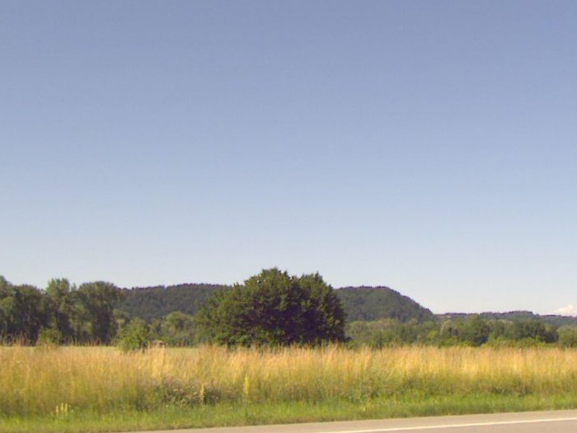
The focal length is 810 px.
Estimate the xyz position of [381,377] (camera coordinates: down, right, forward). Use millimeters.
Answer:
(4751, 2831, 24568)

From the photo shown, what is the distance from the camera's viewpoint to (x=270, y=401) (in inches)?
712

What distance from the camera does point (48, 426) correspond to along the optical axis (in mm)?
14451

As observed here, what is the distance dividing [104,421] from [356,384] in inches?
390

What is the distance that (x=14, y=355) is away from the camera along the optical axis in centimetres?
2062

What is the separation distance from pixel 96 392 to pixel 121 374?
0.90m

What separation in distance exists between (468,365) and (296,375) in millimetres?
6905

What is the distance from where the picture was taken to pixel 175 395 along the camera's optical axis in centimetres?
2009

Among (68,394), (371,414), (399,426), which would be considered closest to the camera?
(399,426)

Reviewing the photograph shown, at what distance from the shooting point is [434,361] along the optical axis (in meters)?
26.2

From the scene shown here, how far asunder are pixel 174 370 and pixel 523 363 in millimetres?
13444

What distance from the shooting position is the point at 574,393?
22579 mm

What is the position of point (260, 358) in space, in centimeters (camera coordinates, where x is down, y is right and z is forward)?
(404, -83, 2366)

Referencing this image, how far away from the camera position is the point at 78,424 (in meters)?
14.9

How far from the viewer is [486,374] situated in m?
26.6

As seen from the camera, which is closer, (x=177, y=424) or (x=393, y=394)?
(x=177, y=424)

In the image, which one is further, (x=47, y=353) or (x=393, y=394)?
(x=393, y=394)

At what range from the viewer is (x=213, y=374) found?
21.8 metres

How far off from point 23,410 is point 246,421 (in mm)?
5742

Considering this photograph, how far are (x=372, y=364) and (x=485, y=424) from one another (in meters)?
11.6

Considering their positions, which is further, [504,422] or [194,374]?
[194,374]

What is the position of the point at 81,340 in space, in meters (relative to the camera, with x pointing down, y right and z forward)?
(3.09, -5.40, 20.69)

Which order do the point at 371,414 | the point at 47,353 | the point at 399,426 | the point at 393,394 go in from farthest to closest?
the point at 393,394 > the point at 47,353 > the point at 371,414 > the point at 399,426
